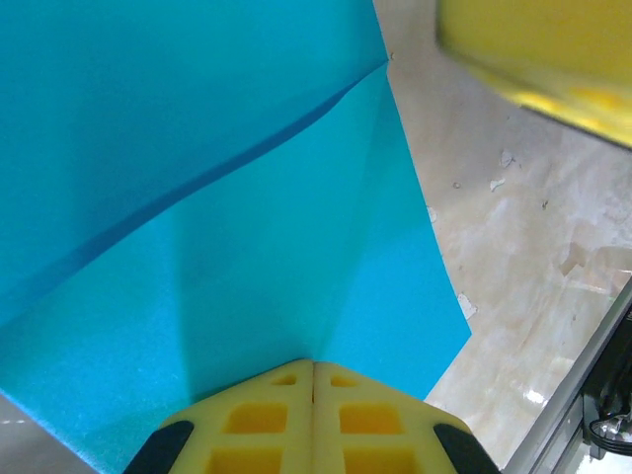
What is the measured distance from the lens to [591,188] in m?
0.200

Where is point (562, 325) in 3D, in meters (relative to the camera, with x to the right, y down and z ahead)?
(0.134, 0.045, 0.203)

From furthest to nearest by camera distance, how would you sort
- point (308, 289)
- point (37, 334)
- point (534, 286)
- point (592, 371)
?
point (592, 371) → point (534, 286) → point (308, 289) → point (37, 334)

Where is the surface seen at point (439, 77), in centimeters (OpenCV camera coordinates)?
(3.7, -4.6, 11.0)

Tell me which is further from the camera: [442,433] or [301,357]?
[301,357]

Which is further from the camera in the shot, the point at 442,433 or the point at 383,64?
the point at 383,64

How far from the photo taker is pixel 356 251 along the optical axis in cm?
9.6

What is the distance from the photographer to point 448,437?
0.197ft

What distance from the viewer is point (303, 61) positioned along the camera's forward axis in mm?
80

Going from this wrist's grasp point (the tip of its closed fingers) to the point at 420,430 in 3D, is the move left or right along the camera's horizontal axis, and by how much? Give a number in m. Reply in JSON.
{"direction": "right", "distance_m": 0.017}

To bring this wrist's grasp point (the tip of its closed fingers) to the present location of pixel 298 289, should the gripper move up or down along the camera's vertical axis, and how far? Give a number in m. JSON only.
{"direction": "up", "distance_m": 0.023}

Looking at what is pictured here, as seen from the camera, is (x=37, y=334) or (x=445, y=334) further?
(x=445, y=334)

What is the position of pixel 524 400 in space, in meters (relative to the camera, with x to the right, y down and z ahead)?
(0.105, 0.078, 0.187)

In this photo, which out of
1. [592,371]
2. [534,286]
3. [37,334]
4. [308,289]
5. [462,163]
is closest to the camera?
[37,334]

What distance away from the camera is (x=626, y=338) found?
26.8 centimetres

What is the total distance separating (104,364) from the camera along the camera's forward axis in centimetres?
6.5

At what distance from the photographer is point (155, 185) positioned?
0.217 feet

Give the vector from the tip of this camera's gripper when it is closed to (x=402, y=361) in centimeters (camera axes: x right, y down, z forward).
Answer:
(2.7, 0.2, 2.3)

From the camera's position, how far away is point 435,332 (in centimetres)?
12.5

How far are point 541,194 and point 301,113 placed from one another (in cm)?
13.0

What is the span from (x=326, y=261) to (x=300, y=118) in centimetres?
3.2

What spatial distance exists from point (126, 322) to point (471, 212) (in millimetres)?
110

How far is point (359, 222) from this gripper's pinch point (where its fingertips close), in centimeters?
4.0

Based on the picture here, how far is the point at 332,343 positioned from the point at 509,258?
9.5cm

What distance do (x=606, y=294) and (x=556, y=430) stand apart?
0.092 m

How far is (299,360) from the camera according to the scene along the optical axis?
9.1 cm

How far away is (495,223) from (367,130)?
0.076m
